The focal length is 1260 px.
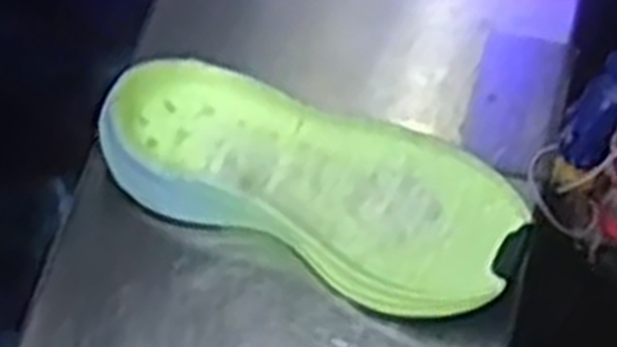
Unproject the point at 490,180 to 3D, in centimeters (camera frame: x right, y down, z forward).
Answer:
(8.8, 0.4, 60.8)

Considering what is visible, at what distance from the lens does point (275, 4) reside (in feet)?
2.333

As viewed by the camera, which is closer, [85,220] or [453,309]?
[453,309]

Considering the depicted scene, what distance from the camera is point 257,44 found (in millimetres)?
703

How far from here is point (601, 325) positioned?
83.2cm

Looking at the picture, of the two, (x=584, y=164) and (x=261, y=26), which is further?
(x=261, y=26)

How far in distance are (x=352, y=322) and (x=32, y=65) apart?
29.0 centimetres

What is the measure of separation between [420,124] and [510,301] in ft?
0.417

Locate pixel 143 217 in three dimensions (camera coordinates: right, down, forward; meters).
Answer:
(-0.085, 0.023, 0.661)

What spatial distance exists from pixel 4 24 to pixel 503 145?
338 mm

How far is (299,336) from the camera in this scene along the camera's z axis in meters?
0.621

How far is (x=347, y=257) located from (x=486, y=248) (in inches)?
2.73

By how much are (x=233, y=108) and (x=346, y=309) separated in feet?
0.400

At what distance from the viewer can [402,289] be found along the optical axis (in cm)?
59.8

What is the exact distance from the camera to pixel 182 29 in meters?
0.732

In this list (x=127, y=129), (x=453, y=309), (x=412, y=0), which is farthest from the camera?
(x=412, y=0)

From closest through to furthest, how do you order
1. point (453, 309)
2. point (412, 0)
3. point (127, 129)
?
point (453, 309) → point (127, 129) → point (412, 0)

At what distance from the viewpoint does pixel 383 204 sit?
0.630 meters

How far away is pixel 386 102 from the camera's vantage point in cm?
68.6

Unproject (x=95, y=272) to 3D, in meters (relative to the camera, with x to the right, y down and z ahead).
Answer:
(-0.109, 0.051, 0.654)

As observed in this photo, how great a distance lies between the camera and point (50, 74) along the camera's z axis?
0.785 meters

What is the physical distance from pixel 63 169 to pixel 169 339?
16.9 centimetres

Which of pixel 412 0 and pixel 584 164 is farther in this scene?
pixel 412 0
